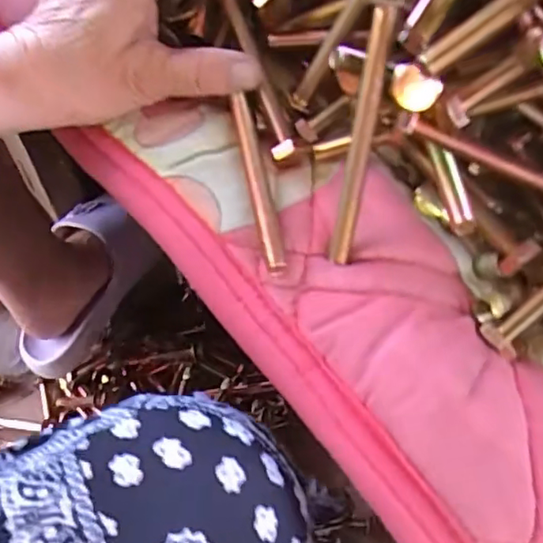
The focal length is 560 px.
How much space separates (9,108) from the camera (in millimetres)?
255

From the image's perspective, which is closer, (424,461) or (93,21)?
(424,461)

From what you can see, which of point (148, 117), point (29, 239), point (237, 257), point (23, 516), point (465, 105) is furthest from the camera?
point (29, 239)

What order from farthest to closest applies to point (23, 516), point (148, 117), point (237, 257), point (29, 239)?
point (29, 239) > point (148, 117) > point (237, 257) > point (23, 516)

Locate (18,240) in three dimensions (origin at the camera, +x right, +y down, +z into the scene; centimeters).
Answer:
(-22.6, -2.7, 51.8)

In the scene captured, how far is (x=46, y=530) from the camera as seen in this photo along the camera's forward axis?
0.174 m

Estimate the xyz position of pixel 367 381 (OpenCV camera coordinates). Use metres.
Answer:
(0.035, 0.040, 0.201)

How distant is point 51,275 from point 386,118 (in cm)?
39.3

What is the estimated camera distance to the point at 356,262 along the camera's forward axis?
0.767 ft

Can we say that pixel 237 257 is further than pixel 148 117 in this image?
No

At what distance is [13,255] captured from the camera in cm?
50.5

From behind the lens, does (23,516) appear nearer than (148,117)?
Yes

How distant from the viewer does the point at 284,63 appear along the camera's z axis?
0.277 meters

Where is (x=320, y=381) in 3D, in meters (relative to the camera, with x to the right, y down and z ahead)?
(0.018, 0.041, 0.208)

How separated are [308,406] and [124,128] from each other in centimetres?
15.6

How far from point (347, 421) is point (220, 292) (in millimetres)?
73

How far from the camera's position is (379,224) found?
0.776 feet

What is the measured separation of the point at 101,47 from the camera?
0.248 metres

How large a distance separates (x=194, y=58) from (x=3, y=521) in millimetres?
199

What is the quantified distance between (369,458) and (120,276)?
20.10 inches

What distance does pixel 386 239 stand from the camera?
0.772 ft

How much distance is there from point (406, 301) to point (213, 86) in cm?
13.5

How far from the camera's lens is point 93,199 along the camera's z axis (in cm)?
60.1
